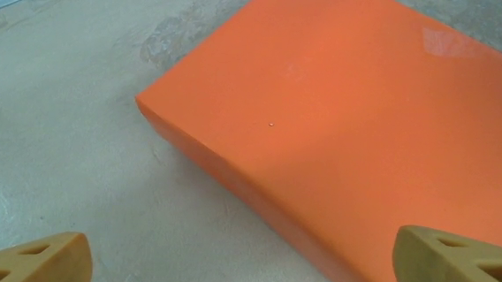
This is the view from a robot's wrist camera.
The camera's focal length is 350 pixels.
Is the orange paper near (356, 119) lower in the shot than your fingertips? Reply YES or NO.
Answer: NO.
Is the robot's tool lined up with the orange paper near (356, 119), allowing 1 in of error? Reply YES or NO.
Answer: NO.
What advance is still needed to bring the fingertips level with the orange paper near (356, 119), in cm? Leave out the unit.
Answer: 8.9
